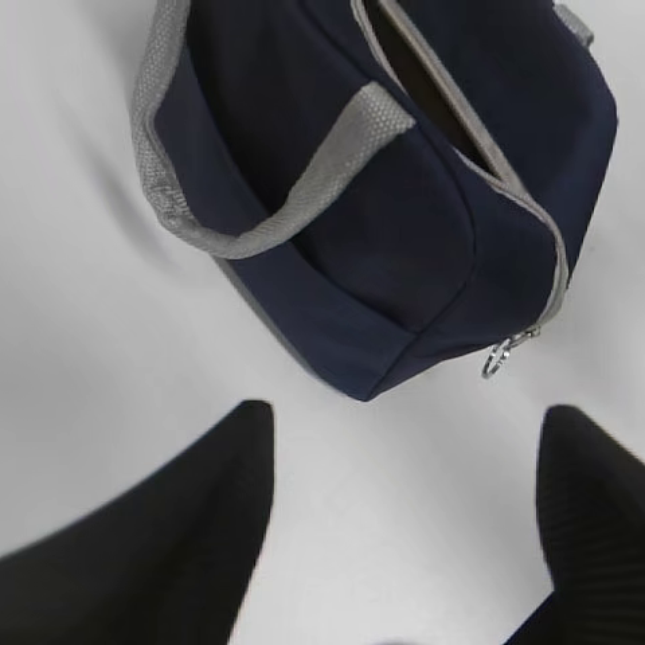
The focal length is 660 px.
Query: With this view, which vertical direction should the gripper go to avoid bumping into the grey handle strap @ (372, 120)?
Result: down
Query: Which direction, right or left, takes the gripper closer to the grey handle strap @ (372, 120)?
Result: left
Query: Please state how far the grey handle strap @ (372, 120) has to travel left/right, up/down and forward/back, in directions relative to the camera, to get to the bag @ (389, 161).
Result: 0.5 centimetres to the right; 1.2 centimetres down; 0.8 centimetres forward
